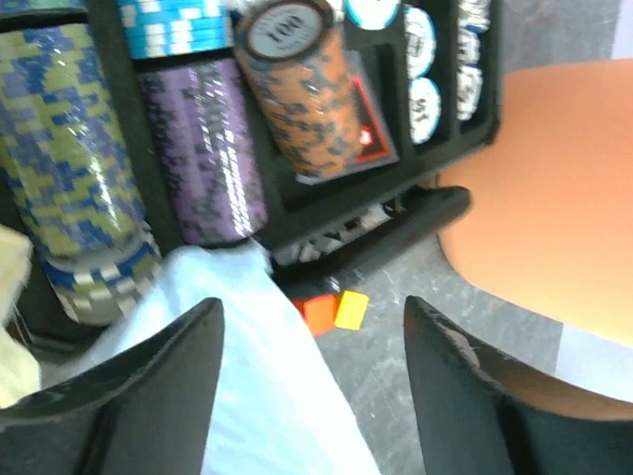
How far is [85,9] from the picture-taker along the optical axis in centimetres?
14.3

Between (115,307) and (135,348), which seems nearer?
(135,348)

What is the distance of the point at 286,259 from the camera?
230 mm

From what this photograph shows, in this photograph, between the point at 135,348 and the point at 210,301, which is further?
the point at 210,301

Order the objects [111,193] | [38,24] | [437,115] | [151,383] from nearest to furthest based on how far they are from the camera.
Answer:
[151,383], [38,24], [111,193], [437,115]

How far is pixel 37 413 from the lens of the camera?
62 millimetres

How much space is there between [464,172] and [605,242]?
0.374 feet

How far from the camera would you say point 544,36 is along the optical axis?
472 mm

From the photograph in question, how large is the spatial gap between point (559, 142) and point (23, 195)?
31.6 centimetres

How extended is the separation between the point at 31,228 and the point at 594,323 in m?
0.364

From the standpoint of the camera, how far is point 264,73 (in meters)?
0.170

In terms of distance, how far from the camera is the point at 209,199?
0.596 ft

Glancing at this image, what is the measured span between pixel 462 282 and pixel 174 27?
1.277 ft

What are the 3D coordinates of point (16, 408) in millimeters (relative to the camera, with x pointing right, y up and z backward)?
(-43, -24, -66)

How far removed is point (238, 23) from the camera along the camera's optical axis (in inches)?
6.86

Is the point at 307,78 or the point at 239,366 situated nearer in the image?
the point at 307,78

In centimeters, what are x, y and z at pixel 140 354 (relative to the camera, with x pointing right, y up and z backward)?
(-3.6, -2.4, -9.4)

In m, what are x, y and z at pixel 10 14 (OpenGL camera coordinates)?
(-0.083, 0.061, -0.126)

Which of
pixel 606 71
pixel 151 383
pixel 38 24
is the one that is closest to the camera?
pixel 151 383

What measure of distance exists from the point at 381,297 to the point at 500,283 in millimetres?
105

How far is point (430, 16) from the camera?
0.283m

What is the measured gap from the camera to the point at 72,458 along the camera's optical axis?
5.5 cm

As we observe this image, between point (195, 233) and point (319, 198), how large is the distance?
76mm
